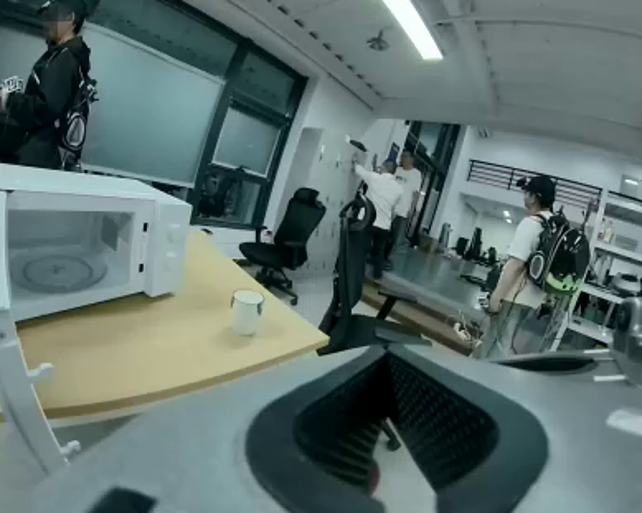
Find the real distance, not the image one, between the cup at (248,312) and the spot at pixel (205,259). around 0.50m
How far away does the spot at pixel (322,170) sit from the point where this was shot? around 2.90m
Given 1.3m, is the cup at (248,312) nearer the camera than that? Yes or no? yes
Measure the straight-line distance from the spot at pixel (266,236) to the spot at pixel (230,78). around 1.87m
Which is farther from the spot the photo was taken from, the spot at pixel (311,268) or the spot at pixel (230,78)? the spot at pixel (311,268)
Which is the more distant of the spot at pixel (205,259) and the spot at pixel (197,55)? the spot at pixel (197,55)
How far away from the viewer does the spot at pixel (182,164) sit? around 2.56m
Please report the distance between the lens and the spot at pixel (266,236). around 2.88m
